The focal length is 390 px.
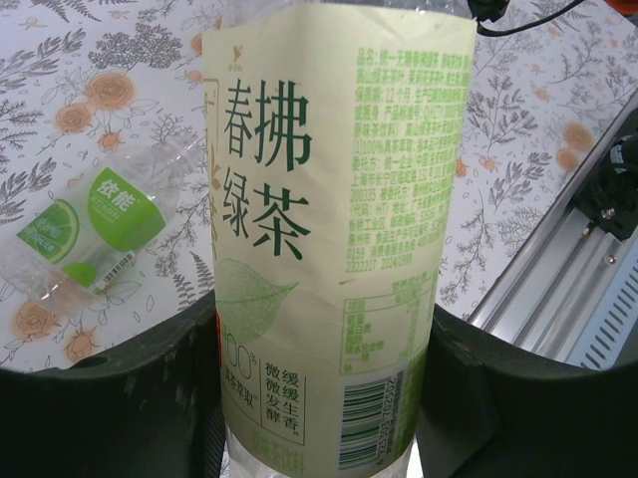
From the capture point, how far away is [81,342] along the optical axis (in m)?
0.285

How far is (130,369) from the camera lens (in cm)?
6.7

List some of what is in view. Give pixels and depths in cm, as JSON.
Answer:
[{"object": "pale yellow-green label", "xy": [334, 189], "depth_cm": 6.6}, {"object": "green label", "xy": [95, 224], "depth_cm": 25.9}]

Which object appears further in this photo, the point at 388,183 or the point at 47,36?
the point at 47,36

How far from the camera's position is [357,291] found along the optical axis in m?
0.072

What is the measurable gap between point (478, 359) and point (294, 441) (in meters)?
0.044

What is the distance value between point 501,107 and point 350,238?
0.458 m

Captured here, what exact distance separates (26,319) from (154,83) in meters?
0.231

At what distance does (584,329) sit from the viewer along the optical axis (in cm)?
37.1

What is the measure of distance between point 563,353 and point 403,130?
0.384m

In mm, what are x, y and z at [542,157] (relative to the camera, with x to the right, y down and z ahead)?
(255, -92, 433)

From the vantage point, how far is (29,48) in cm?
35.5

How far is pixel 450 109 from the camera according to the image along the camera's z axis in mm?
70

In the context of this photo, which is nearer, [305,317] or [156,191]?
[305,317]

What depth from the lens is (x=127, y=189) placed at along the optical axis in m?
0.272

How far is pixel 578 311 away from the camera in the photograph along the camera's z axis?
1.235ft

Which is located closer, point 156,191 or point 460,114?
point 460,114

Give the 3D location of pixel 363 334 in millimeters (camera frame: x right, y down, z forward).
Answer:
(9, 18, 76)
